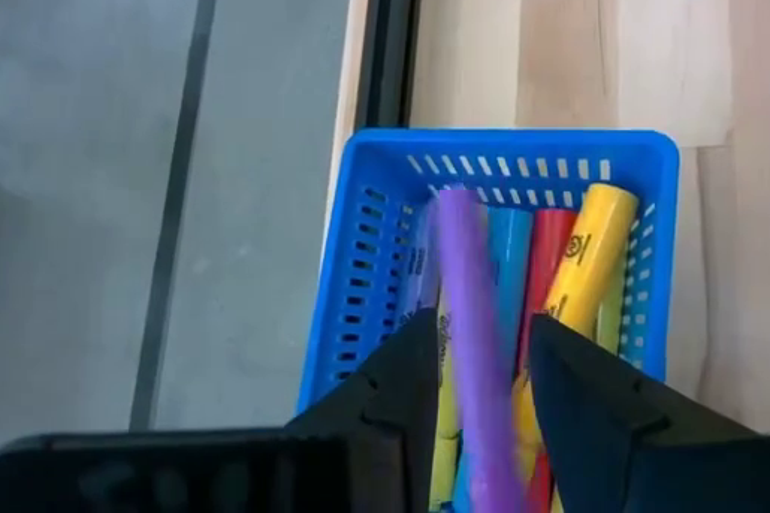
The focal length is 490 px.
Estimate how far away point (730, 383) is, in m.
0.171
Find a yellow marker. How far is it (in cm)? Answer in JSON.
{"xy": [600, 229], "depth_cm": 15.9}
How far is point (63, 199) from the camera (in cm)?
138.6
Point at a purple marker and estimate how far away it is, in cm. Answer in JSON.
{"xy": [480, 376], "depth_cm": 14.6}
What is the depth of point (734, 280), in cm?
17.6
